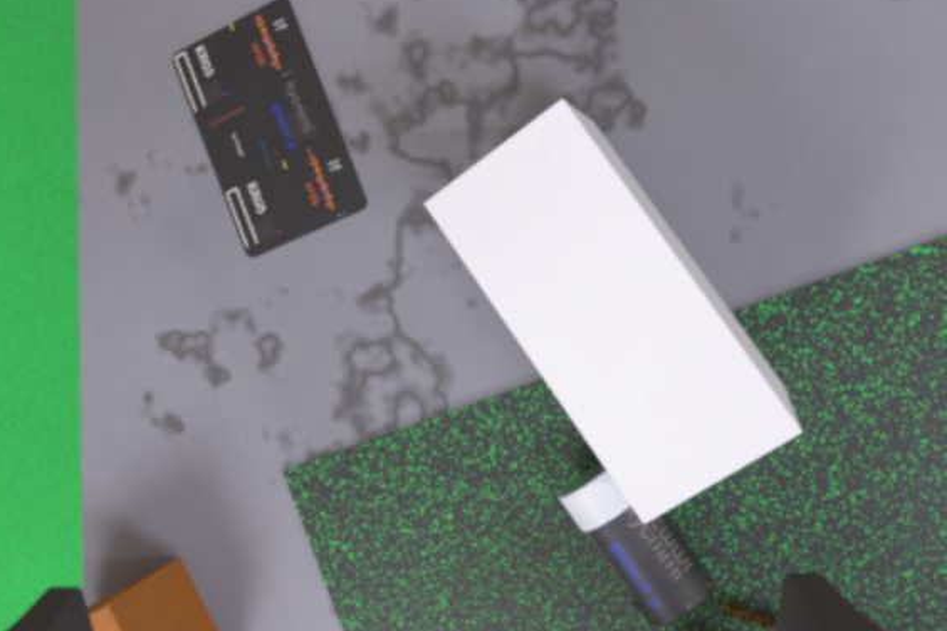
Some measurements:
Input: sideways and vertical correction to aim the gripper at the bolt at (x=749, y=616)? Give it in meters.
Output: Right by 0.108 m / down by 0.151 m
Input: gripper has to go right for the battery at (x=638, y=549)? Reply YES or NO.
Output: YES
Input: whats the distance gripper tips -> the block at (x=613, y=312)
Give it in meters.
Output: About 0.144 m
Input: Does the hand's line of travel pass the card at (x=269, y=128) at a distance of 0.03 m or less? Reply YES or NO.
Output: NO
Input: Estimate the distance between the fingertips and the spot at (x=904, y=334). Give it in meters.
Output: About 0.230 m
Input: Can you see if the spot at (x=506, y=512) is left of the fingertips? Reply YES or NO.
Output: NO
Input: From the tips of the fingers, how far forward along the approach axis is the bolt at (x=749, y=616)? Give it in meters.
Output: About 0.124 m
